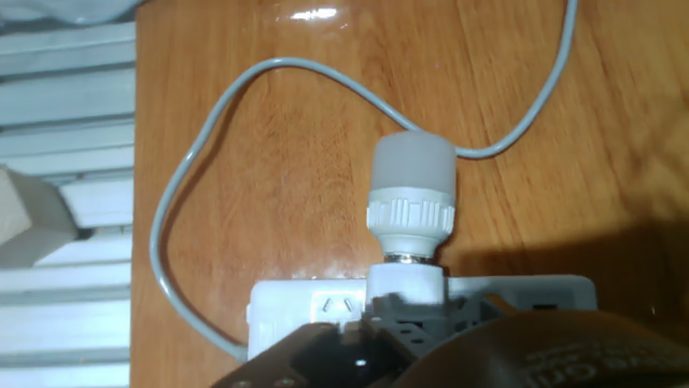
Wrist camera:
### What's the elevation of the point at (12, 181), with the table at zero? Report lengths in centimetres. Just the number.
4.6

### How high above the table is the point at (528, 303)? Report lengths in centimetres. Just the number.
3.0

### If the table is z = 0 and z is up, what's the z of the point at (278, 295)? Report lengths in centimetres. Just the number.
3.3

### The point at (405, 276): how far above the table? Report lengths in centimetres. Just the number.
9.2

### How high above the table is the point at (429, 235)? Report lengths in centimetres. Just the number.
8.7

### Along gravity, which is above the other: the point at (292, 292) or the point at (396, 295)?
point at (396, 295)

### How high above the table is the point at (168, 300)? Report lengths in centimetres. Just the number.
0.0

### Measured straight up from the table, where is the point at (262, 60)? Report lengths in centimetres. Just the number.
0.0

